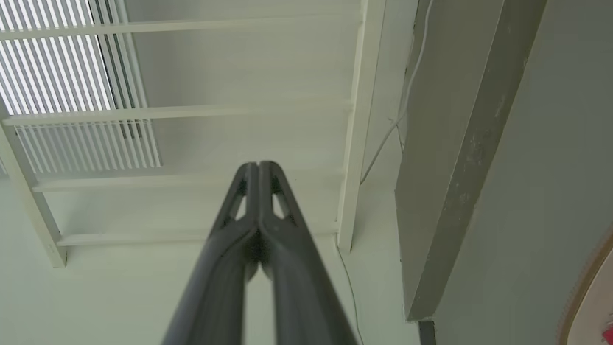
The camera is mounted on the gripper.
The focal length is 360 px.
The nearer to the camera, of the point at (498, 216) and the point at (131, 139), is the point at (498, 216).
The vector from the point at (602, 30) to the point at (51, 282) has a length of 130.8 centimetres.
The picture puts the point at (457, 287) at a depth of 95.9 centimetres.
Along the camera's viewing axis, the point at (40, 234) is 91.7 centimetres out.
